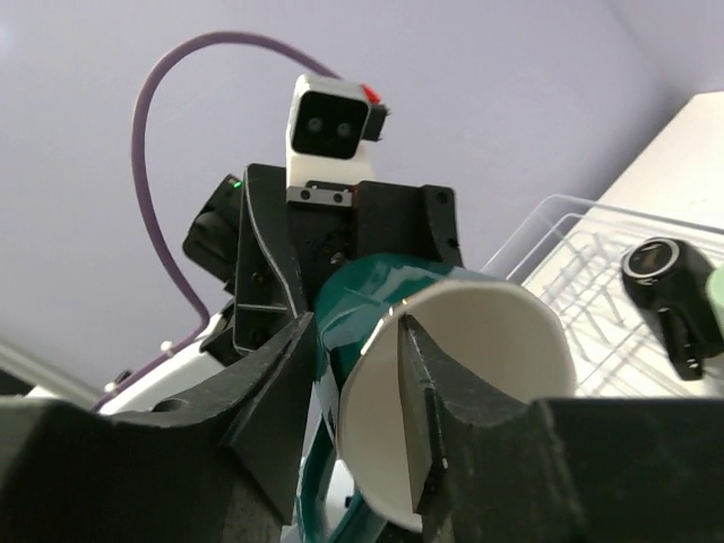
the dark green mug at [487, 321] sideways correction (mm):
right by 42
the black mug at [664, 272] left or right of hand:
right
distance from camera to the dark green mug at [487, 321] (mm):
142
